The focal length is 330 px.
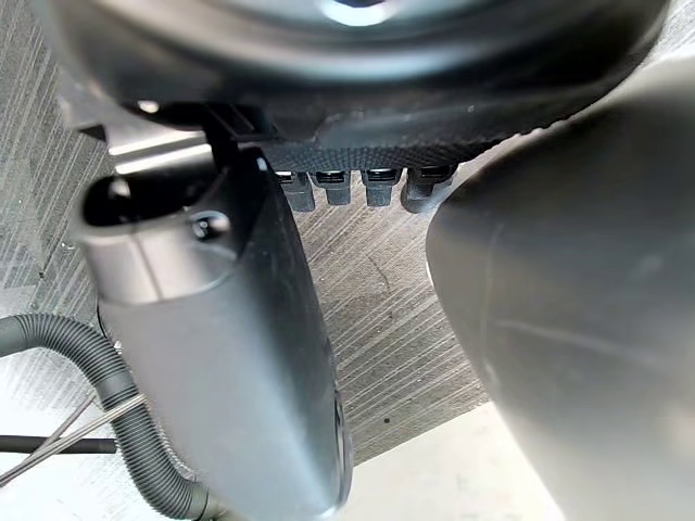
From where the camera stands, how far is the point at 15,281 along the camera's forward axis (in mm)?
958

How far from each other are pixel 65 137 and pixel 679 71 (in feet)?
3.47

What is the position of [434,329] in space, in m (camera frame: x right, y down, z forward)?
(0.179, 0.139, 0.728)

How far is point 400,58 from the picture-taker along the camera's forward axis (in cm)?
4.5

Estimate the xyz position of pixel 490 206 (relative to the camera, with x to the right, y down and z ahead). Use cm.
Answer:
(4.3, -1.9, 10.4)

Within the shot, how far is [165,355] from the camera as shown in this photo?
51mm

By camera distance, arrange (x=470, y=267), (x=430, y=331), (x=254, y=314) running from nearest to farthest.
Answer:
(x=254, y=314) → (x=470, y=267) → (x=430, y=331)

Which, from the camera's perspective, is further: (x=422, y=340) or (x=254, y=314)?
(x=422, y=340)

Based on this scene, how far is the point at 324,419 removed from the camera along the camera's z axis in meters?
0.07

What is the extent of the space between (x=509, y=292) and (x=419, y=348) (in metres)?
0.69

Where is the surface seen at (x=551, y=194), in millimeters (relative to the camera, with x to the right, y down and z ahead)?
(52, -19, 87)

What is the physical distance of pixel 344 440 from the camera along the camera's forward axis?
93 mm

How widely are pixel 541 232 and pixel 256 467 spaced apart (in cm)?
8.6

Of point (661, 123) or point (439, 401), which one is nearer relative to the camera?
point (661, 123)

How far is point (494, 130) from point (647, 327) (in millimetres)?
50

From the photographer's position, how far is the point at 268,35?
0.137 ft

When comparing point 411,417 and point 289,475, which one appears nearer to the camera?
point 289,475

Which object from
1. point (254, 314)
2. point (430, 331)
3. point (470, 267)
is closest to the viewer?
point (254, 314)

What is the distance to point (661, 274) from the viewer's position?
0.209ft

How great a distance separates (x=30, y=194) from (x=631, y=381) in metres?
1.21

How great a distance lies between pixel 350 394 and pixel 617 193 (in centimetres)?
83.8

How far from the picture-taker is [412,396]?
2.601ft

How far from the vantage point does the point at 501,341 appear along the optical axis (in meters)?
0.10
